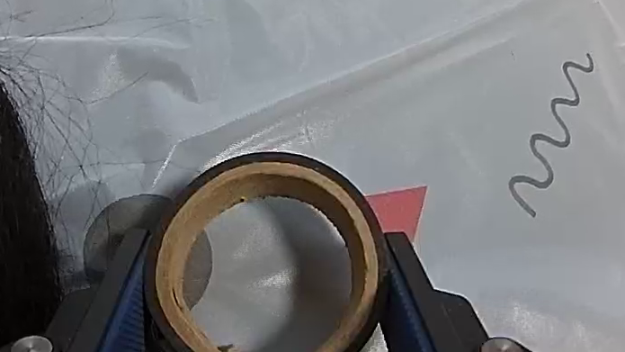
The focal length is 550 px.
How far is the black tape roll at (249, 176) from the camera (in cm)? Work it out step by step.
True size ≈ 4.6 cm
Edge pixels: (147, 272), (384, 272)
Size in pixels = 384 − 147 = 237 px
Distance = focal length × true size / size in pixels = 550 × 4.6 / 237 = 10.7 cm
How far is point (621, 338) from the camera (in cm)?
12.9
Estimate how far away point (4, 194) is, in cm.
9.6
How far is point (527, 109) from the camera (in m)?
0.16
